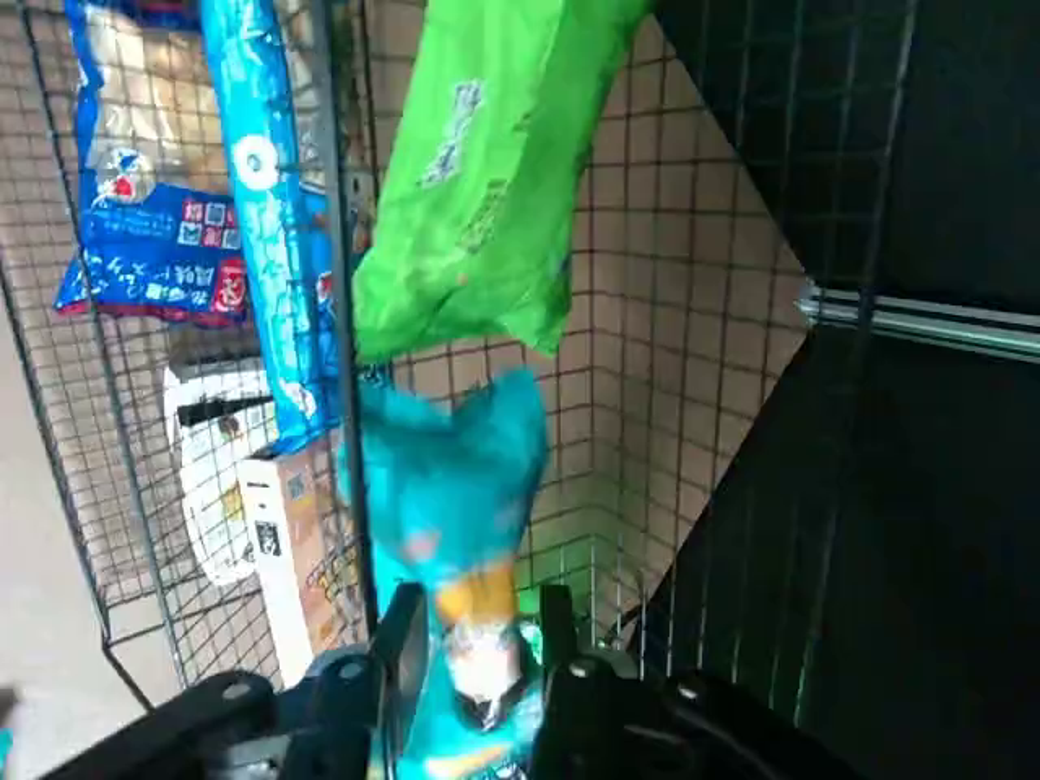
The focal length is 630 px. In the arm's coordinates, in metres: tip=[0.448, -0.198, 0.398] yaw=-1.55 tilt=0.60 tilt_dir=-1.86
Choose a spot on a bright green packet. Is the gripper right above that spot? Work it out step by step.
Bright green packet: pixel (514, 73)
Spot straight below the gripper: (478, 603)
Gap right in the image ~ 0.014 m
Gap up in the image ~ 0.123 m
Image right, in the arm's axes = (cos(yaw), sin(yaw)) = (cos(-1.55), sin(-1.55)) = (0.021, -1.000)
Image up, in the arm's axes = (-sin(yaw), cos(yaw)) = (1.000, 0.021)
Move = gap right * image right + gap up * image up = 0.014 * (0.021, -1.000) + 0.123 * (1.000, 0.021) = (0.123, -0.011) m
New position = tip + move = (0.448, -0.198) + (0.123, -0.011) = (0.571, -0.209) m
Length of the move = sqrt(0.123**2 + (-0.011)**2) = 0.123 m
Lined up (within 0.02 m)? 0.123 >= 0.02, so no
